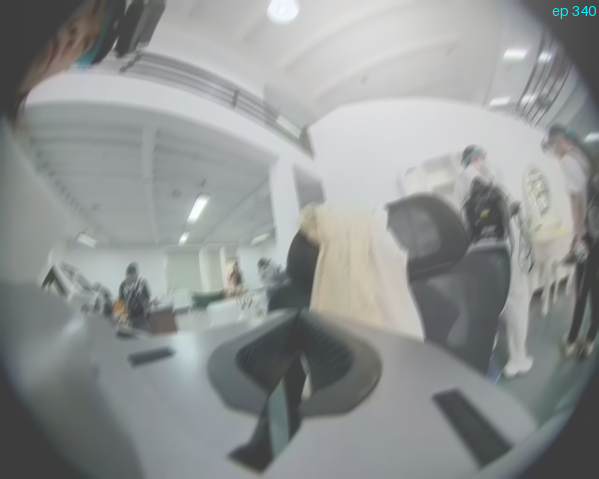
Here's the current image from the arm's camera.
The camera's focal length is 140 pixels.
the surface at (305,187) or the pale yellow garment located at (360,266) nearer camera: pale yellow garment located at (360,266)
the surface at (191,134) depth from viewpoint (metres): 0.97
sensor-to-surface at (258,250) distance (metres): 5.90
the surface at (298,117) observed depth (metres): 3.21
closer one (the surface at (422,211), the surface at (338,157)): surface at (422,211)
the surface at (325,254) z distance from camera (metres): 0.23
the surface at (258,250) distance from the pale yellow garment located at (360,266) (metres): 6.02
